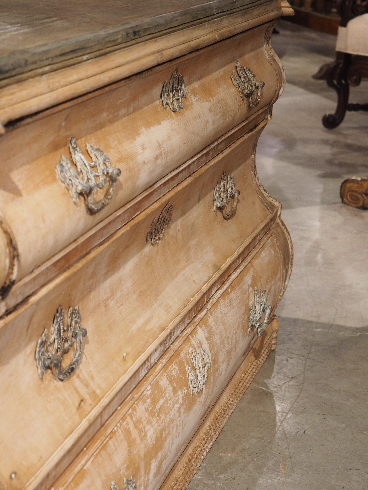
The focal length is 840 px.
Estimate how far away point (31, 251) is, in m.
1.014
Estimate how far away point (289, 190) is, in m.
3.112
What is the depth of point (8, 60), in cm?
96.3
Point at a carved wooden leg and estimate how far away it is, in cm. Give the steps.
Location: (340, 88)
Opposite edges: (332, 128), (341, 53)
Apparent span = sqrt((341 - 332)**2 + (128 - 53)**2) = 76 px
Physical span ~ 35.1 cm
Depth = focal length * physical span / apparent span = 840 * 35.1 / 76 = 387.9 cm
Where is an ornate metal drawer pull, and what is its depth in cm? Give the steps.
Location: (60, 344)
Opposite edges: (41, 380), (76, 306)
Apparent span = sqrt((76 - 41)**2 + (380 - 306)**2) = 82 px
Physical span ~ 11.3 cm
Depth = focal length * physical span / apparent span = 840 * 11.3 / 82 = 115.8 cm
